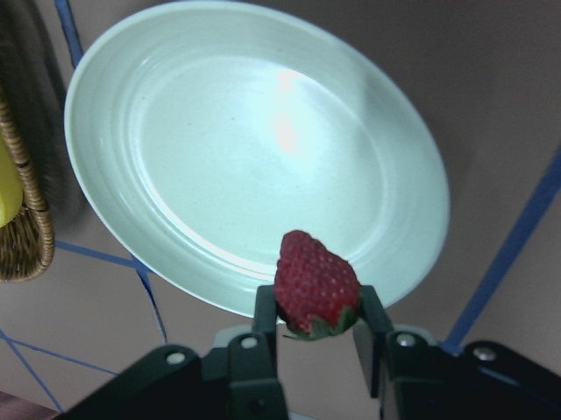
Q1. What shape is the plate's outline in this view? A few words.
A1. Oval, with a smooth rim

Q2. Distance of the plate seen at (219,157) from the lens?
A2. 0.220 metres

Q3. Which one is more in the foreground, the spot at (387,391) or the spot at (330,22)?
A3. the spot at (387,391)

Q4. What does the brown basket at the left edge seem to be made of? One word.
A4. Wicker

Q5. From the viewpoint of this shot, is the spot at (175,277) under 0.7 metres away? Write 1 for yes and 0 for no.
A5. 1

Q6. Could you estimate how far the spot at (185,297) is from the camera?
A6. 0.332 metres

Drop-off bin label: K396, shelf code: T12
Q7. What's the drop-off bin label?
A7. Bin label K396

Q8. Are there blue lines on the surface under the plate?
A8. Yes, blue lines run across the surface.

